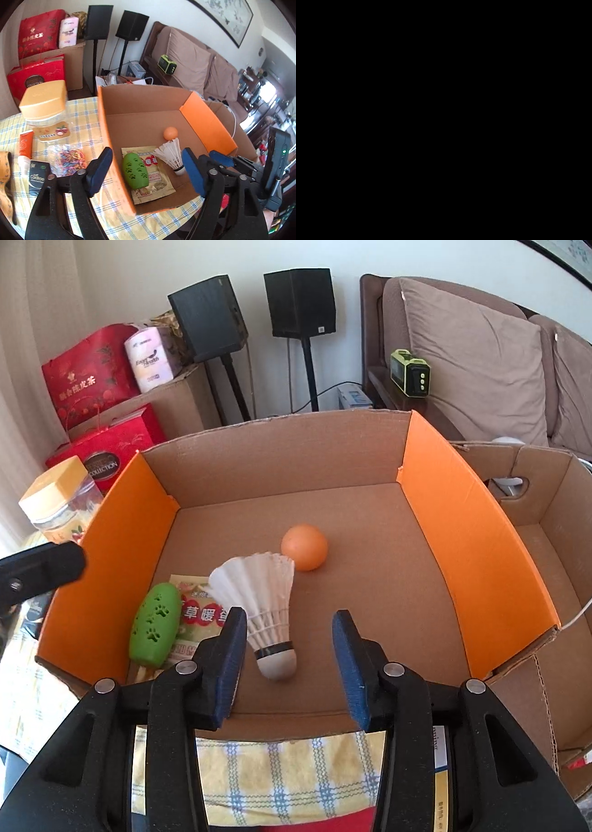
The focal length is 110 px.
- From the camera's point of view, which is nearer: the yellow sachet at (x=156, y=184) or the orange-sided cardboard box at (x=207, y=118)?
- Of the yellow sachet at (x=156, y=184) and the orange-sided cardboard box at (x=207, y=118), the lower depth value goes to the yellow sachet.
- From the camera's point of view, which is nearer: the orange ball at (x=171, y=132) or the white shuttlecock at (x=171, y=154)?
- Of the orange ball at (x=171, y=132) and the white shuttlecock at (x=171, y=154), the lower depth value goes to the white shuttlecock.
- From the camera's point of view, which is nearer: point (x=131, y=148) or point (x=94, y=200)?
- Of point (x=131, y=148) and point (x=94, y=200), the lower depth value goes to point (x=94, y=200).
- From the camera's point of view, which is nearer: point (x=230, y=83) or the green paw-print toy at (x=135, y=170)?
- Of point (x=230, y=83) and the green paw-print toy at (x=135, y=170), the lower depth value goes to the green paw-print toy at (x=135, y=170).
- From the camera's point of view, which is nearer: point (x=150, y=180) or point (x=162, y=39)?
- Of point (x=150, y=180) and point (x=162, y=39), the lower depth value goes to point (x=150, y=180).
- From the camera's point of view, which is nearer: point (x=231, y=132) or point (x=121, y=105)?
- Of point (x=231, y=132) and point (x=121, y=105), the lower depth value goes to point (x=121, y=105).
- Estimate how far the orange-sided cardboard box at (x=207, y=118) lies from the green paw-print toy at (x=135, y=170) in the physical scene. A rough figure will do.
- A string stretched from the green paw-print toy at (x=135, y=170) to the orange-sided cardboard box at (x=207, y=118) would measure 26 cm.
